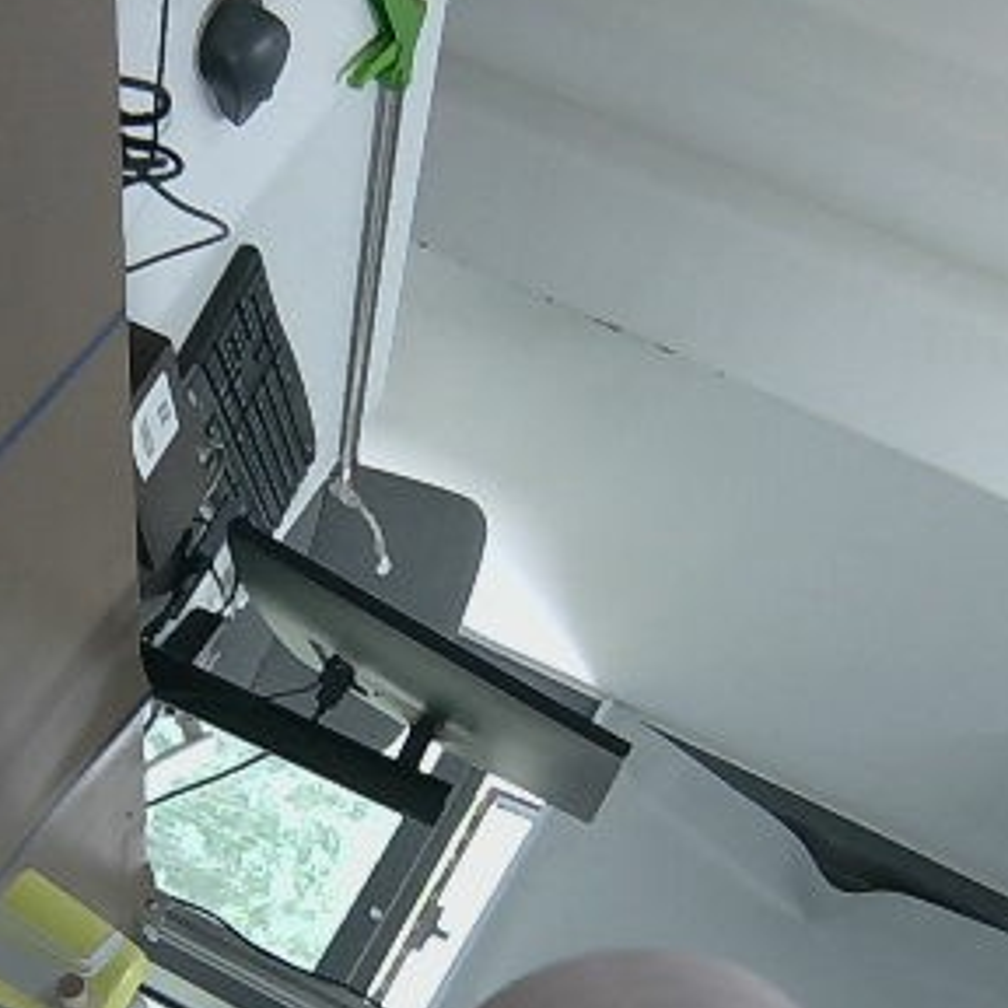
the mouse @ (246,43) how wide
0.06 m
I want to know how far the keyboard @ (239,365) is from the camera.
1.36 m
How far is the mouse @ (246,43) from where the picture was taken?
1.06 m
